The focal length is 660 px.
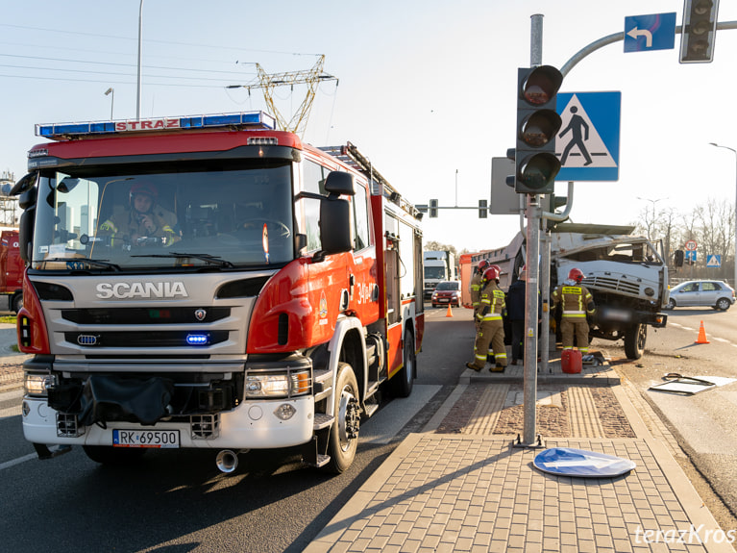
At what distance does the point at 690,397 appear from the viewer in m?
9.52

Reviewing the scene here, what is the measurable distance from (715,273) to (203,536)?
7974 cm

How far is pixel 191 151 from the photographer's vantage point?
495 centimetres

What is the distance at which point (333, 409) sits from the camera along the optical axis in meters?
5.29

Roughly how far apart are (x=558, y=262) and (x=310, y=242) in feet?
34.8

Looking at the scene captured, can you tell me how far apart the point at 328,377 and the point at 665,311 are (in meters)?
30.9

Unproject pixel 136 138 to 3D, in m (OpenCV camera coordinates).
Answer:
(-1.77, -1.06, 5.09)

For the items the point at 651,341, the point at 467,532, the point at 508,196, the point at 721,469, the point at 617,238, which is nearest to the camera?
the point at 467,532

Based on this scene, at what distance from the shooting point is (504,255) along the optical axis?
19.3 m

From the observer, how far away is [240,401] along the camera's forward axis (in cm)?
464

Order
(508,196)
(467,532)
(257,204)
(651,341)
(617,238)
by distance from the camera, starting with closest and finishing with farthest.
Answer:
(467,532), (257,204), (508,196), (617,238), (651,341)

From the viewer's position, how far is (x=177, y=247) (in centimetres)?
487

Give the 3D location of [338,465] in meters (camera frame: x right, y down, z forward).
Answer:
(-0.25, 1.61, 5.62)

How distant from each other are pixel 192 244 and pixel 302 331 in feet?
3.40

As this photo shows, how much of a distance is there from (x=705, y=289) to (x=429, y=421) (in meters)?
31.1

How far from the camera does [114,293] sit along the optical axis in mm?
4763

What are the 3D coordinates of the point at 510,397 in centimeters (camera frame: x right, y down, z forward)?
(205, 174, 944)

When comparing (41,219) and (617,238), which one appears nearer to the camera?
(41,219)

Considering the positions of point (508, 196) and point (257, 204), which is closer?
point (257, 204)

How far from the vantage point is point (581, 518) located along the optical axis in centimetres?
431

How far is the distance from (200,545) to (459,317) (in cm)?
2512

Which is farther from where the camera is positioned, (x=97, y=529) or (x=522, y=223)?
(x=522, y=223)

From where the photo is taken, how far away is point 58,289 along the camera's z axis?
193 inches
